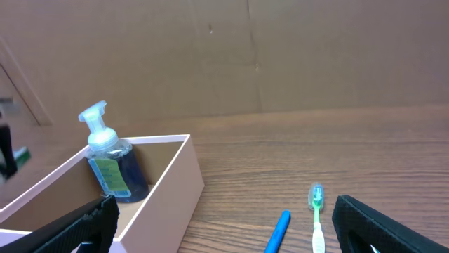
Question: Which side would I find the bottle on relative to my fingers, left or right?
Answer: left

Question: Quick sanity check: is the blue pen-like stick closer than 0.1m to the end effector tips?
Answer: No

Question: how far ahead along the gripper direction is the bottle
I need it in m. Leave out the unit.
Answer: 0.227

